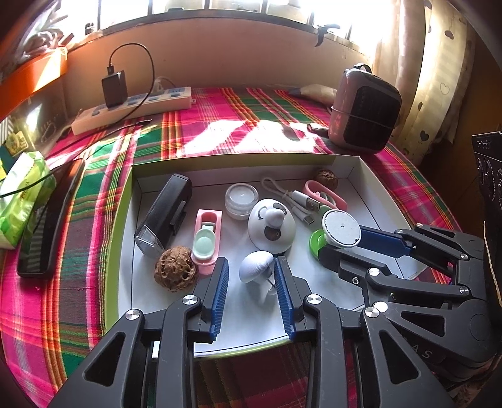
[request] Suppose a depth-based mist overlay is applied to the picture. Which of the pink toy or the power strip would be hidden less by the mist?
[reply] the pink toy
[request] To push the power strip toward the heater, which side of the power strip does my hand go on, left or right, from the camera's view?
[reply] left
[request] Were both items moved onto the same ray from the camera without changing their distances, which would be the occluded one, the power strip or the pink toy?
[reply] the power strip
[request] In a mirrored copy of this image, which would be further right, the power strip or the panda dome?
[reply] the power strip
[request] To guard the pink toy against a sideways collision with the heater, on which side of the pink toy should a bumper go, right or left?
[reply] right
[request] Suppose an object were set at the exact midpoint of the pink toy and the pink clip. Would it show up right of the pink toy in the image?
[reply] yes
